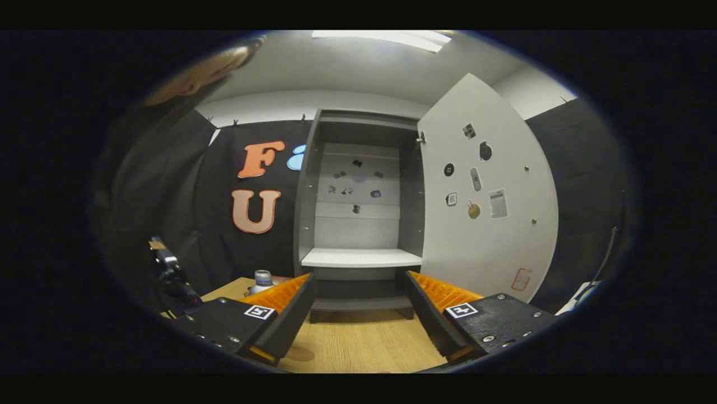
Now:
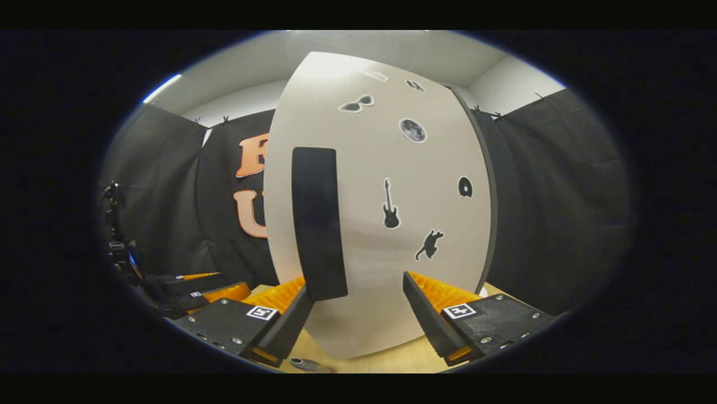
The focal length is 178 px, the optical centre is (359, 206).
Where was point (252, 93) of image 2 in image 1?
[257, 102]
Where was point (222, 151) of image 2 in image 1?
[227, 152]
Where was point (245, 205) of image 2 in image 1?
[241, 202]
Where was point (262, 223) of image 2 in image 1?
[256, 220]
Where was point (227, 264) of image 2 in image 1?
[211, 255]
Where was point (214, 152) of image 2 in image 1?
[219, 152]
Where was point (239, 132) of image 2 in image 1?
[245, 136]
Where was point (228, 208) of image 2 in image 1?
[223, 204]
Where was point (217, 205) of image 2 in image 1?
[213, 200]
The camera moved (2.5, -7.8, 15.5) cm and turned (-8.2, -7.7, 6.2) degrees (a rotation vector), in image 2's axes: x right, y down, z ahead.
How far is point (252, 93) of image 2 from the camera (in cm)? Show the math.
Same point in image 1: (257, 102)
Lens distortion: too large to triangulate
Depth by eye ~ 163.2 cm
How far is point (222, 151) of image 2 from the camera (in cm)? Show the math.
Same point in image 1: (227, 152)
Lens distortion: too large to triangulate
Depth by eye ~ 82.3 cm
